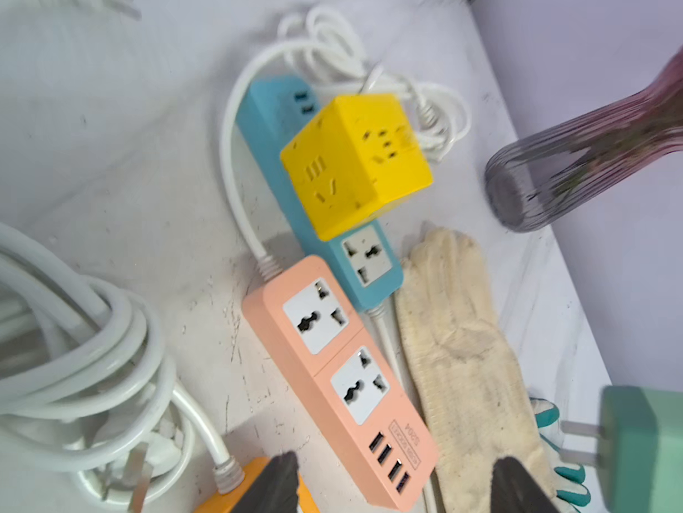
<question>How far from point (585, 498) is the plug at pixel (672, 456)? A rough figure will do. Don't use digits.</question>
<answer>Thirty-two centimetres</answer>
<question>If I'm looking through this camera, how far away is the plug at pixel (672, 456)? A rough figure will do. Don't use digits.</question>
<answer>Eleven centimetres</answer>
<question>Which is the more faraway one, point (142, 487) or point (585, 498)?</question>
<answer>Point (585, 498)</answer>
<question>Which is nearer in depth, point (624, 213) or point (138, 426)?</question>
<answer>Point (138, 426)</answer>
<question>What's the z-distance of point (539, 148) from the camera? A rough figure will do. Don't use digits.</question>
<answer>Thirty-nine centimetres</answer>
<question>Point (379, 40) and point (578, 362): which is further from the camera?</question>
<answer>Point (578, 362)</answer>
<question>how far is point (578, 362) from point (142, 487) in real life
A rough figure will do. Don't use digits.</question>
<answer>Forty-nine centimetres</answer>
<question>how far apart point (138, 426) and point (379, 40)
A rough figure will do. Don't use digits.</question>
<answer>Thirty-eight centimetres</answer>
